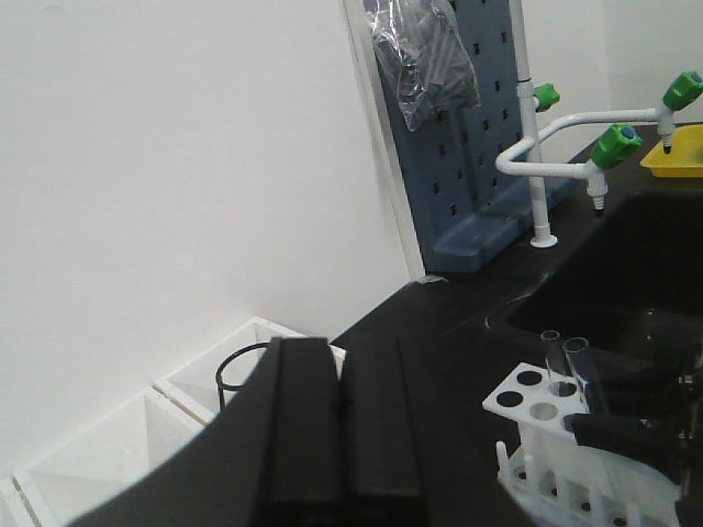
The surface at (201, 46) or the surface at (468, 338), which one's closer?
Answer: surface at (201, 46)
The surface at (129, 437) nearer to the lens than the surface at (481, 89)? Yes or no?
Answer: Yes
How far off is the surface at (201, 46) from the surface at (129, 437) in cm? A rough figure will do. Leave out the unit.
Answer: 46
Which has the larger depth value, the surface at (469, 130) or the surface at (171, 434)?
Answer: surface at (469, 130)
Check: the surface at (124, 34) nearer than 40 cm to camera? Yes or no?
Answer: No
